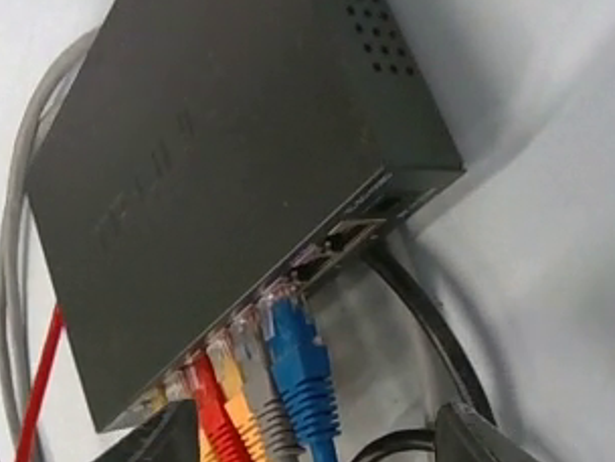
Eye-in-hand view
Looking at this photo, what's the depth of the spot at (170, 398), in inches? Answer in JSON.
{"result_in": 9.8}
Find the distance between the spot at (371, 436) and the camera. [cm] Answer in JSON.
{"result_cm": 21.7}
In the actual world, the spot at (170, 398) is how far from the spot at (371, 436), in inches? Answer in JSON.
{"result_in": 2.7}
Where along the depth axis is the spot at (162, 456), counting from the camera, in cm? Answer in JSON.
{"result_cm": 11.3}
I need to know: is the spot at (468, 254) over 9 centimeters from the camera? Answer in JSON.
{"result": true}
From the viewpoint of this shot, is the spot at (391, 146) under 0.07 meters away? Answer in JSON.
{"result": false}
